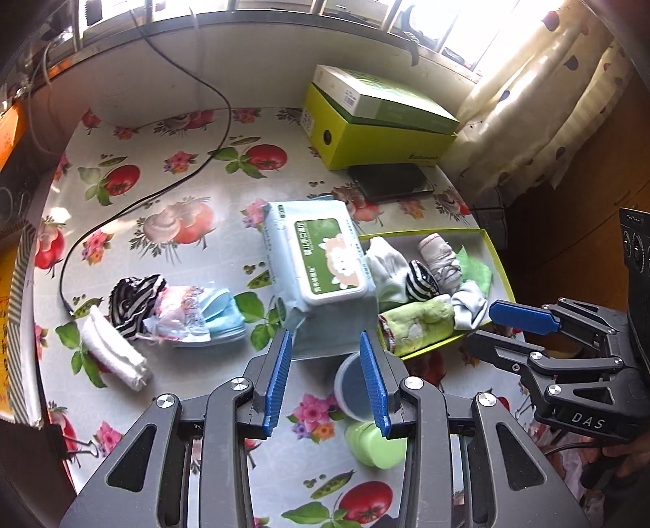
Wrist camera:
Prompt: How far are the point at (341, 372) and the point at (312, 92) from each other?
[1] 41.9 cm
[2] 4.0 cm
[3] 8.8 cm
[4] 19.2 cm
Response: 1

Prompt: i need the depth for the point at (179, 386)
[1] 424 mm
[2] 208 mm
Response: 2

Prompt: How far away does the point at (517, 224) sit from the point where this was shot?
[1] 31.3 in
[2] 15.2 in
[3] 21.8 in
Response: 1

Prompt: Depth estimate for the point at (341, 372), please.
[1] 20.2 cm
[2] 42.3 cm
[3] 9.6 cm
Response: 1

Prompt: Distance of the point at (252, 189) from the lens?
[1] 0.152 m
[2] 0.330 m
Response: 2

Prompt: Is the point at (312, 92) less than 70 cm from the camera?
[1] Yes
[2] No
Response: 1

